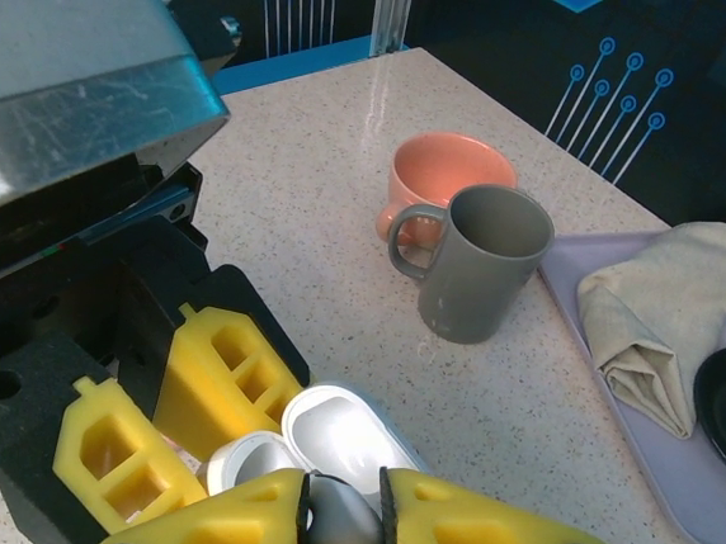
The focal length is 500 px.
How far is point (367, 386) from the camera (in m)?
0.40
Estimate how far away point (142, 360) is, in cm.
13.9
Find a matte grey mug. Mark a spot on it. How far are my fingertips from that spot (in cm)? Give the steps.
Where the fingertips would meet: at (345, 493), depth ≈ 9.3 cm
Matte grey mug: at (498, 231), depth ≈ 40.2 cm
Forward = object depth - fingertip depth = 40.2 - 9.3 = 30.9 cm
Right of the fingertips ≈ 12.8 cm
Down from the fingertips ≈ -9.8 cm
Straight-line distance = sqrt(forward^2 + right^2 + down^2) = sqrt(30.9^2 + 12.8^2 + (-9.8)^2) = 34.9 cm
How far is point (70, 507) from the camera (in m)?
0.09
